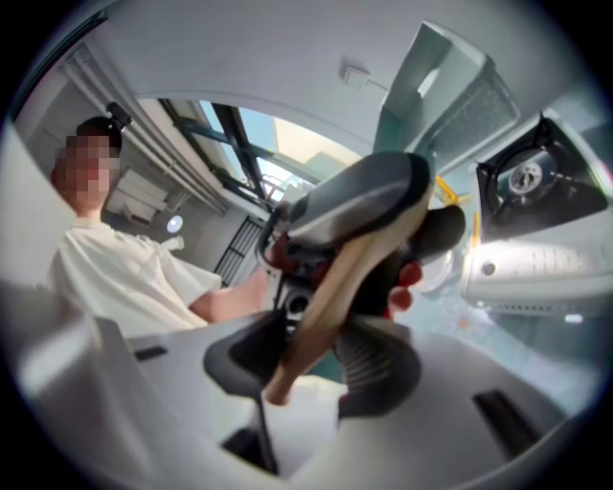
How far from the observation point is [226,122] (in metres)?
1.216

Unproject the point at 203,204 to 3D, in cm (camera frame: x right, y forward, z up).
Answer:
(-416.2, 479.4, 150.0)

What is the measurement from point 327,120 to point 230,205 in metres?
5.370

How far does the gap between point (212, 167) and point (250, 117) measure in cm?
305.3

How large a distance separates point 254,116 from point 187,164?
2.956 metres

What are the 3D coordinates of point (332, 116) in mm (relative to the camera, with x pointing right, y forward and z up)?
(113, 580, 632)

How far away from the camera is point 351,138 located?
0.645 metres

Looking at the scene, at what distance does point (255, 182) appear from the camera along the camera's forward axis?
8.301ft

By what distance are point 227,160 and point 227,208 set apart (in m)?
2.634

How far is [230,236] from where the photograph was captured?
192.86 inches

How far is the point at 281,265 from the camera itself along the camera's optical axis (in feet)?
0.482

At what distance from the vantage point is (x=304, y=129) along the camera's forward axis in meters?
1.082

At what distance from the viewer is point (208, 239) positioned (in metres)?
4.750

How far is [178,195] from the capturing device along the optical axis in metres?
3.465

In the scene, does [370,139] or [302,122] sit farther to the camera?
[302,122]

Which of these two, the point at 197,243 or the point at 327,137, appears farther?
the point at 197,243

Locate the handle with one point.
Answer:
[330,298]

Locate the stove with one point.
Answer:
(536, 221)

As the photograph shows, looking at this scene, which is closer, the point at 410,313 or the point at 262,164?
the point at 410,313
